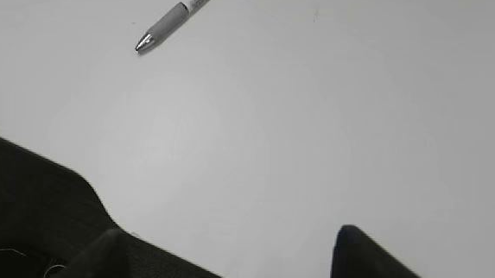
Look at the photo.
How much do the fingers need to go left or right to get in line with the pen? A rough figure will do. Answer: left 36 mm
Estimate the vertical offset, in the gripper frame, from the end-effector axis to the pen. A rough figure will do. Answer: up 50 mm
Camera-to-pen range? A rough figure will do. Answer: about 343 mm
